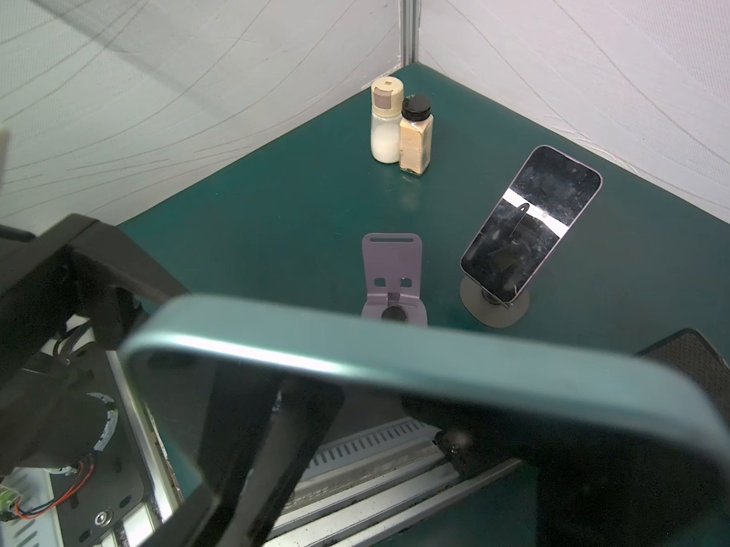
Operator: How far off is the spot at pixel (153, 130) from the spot at pixel (60, 516) in centimeters?
Robot: 46.3 cm.
Operator: Depth to the spot at pixel (202, 114), please. (Unit: centimeters)
Robot: 53.2 cm.
Operator: Kindly provide the distance between the spot at pixel (688, 50) and the spot at pixel (135, 230). (Unit: centimeters)
Robot: 80.7 cm.
Operator: Tell me how far into the scene the spot at pixel (60, 516) sits, measured from the camera. (Unit: centimeters)
Robot: 31.6 cm.
